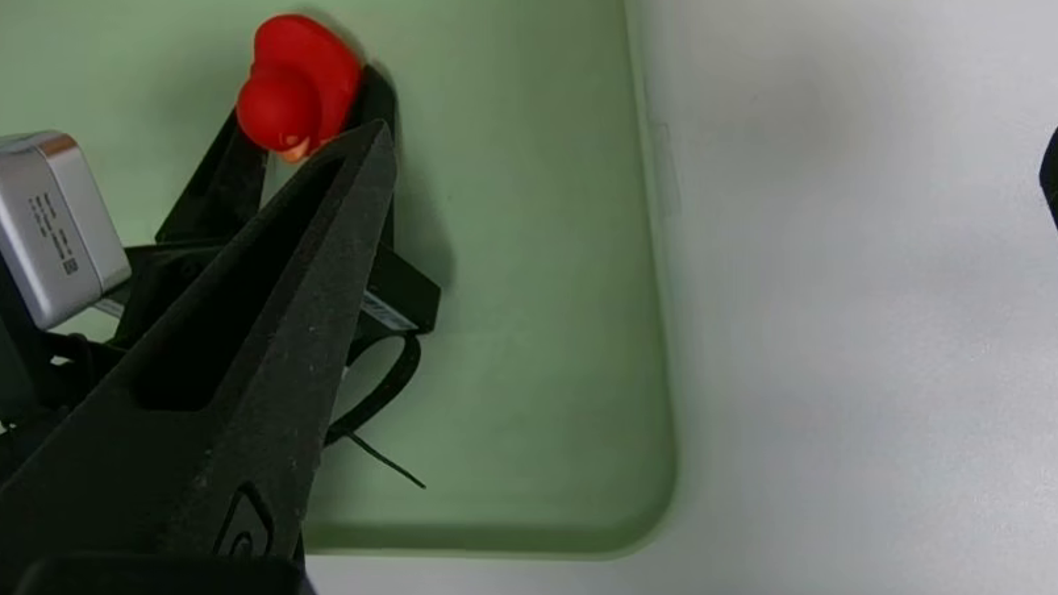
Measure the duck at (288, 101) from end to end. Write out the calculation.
Physical size ≈ 4.8 cm
Endpoints: (268, 149), (323, 25)
Size in the image = √((323 − 268)² + (149 − 25)²) = 136 px
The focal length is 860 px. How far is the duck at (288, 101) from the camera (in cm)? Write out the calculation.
Depth = focal length × physical size ÷ size in the image = 860 × 4.8 ÷ 136 = 30.4 cm
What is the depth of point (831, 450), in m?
0.27
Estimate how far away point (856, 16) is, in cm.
27.1
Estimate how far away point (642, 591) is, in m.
0.29
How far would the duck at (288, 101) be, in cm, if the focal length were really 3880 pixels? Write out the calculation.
Depth = focal length × physical size ÷ size in the image = 3880 × 4.8 ÷ 136 = 136.9 cm
